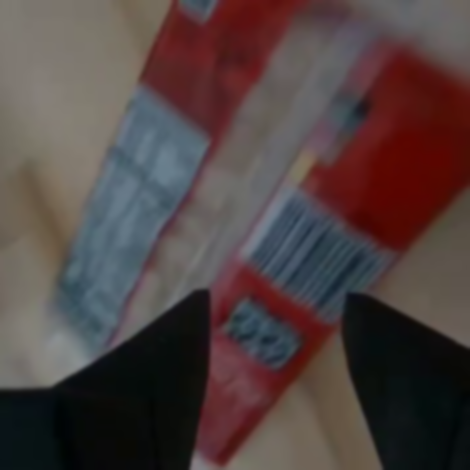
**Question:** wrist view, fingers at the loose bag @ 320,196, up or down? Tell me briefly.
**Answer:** Should be up.

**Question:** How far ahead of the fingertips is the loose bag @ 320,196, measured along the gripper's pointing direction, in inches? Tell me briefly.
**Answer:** Approx. 0.8 in.

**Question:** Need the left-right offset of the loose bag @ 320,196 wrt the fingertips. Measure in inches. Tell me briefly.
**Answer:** 0.4 in to the right or so.

